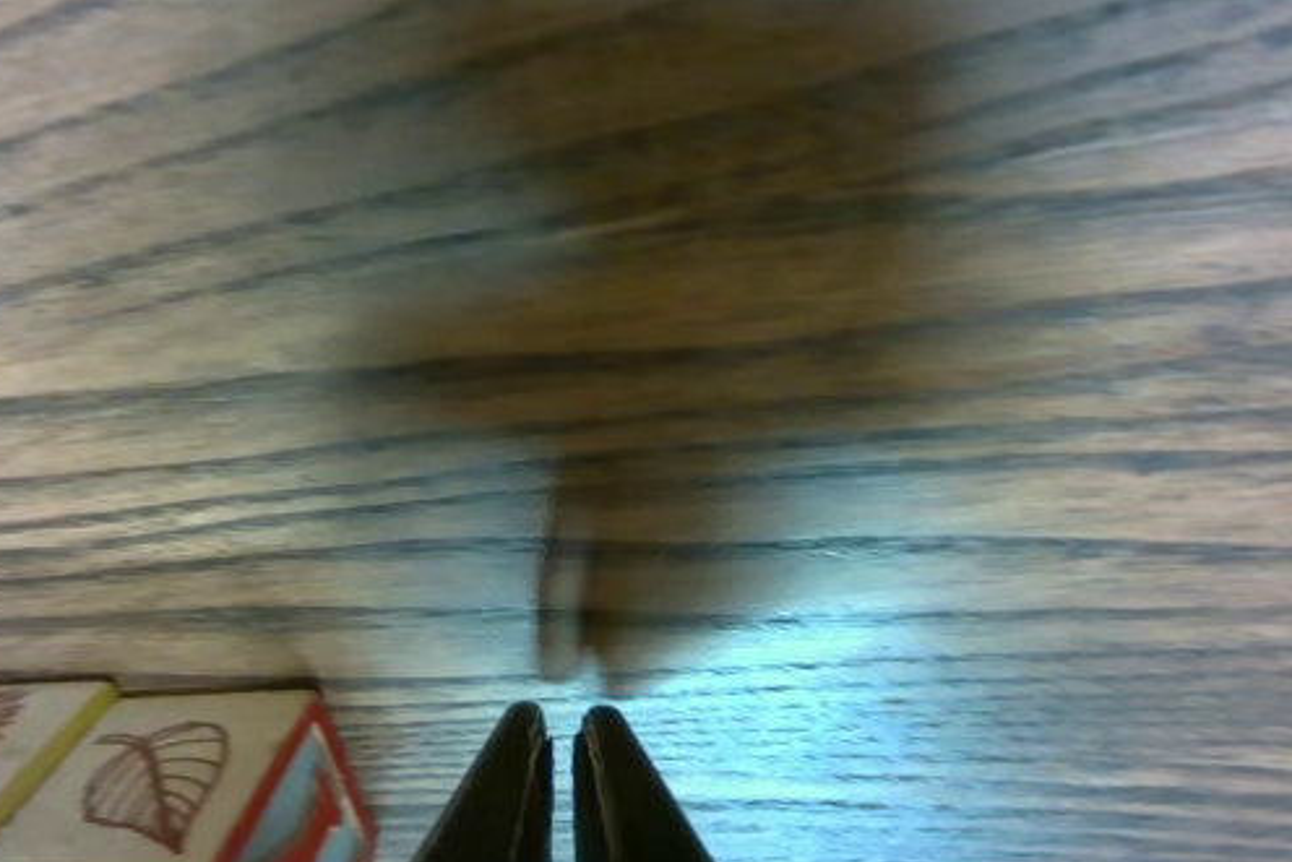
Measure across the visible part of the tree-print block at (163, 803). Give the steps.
Actual span ≈ 3.9 cm
Opposite edges: (29, 803), (360, 803)
Span in pixels = 360 - 29 = 331 px
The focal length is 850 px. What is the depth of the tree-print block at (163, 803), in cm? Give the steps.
Distance = focal length * actual span / span in pixels = 850 * 3.9 / 331 = 10.0 cm
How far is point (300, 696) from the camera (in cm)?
10.9
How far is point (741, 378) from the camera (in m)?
0.084
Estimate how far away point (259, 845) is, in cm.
9.3
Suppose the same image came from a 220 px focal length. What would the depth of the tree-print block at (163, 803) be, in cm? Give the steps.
Distance = focal length * actual span / span in pixels = 220 * 3.9 / 331 = 2.6 cm
